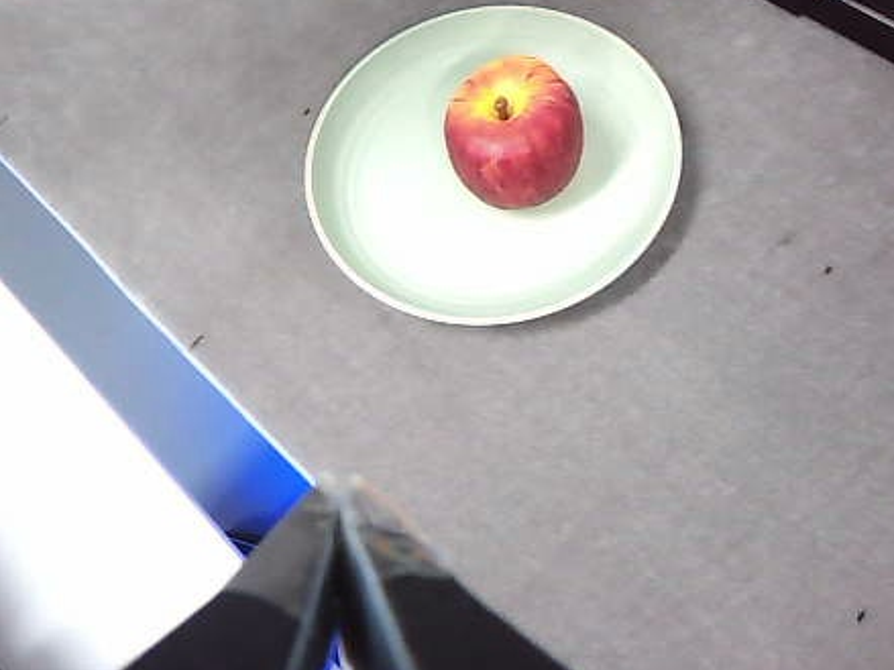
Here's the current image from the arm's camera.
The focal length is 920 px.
Question: Is it a mistake to try to cover the plate located at column 385, row 190 with a cloth cut exactly to the outline of the apple located at column 512, row 129?
a) no b) yes
Answer: b) yes

Question: Shooting from very close at one fixed distance, which of the plate located at column 385, row 190 or the apple located at column 512, row 129 would need fewer photos stitched together to cover all of it?
a) the plate b) the apple
Answer: b) the apple

